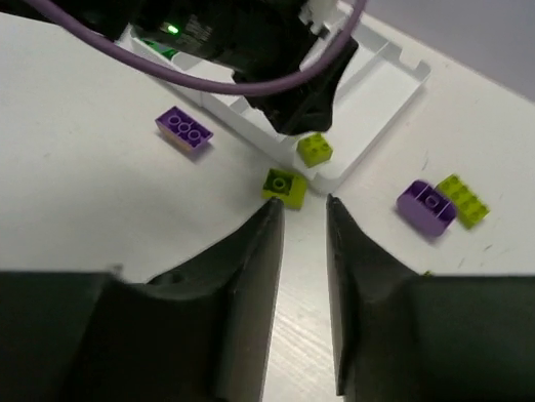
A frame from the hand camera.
The green lego at pixel x=471, y=211 is not as close as the yellow-green brick at pixel x=315, y=151 to which side edge of the photo, left or right?
A. left B. right
A
Which direction of camera yaw, right or left, would take the green lego at pixel x=471, y=211 farther from the middle of the image?
A. right B. left
B
Which would a vertical shutter slit moving right-to-left across the frame expose first, the yellow-green brick at pixel x=315, y=151 or the purple brick at pixel x=421, y=204?
A. the yellow-green brick B. the purple brick
B
